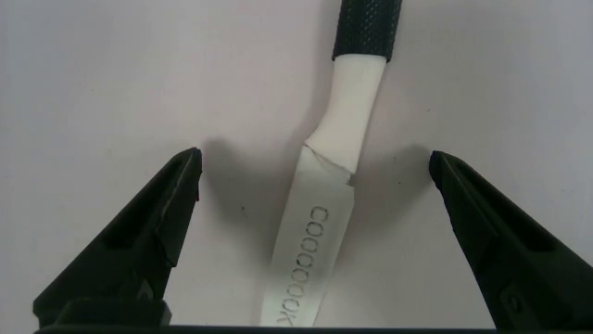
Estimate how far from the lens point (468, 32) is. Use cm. 13.9 cm.
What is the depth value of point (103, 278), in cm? The depth is 6.5 cm.
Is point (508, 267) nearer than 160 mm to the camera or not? yes
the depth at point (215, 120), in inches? About 5.6 in.
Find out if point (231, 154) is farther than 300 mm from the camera no
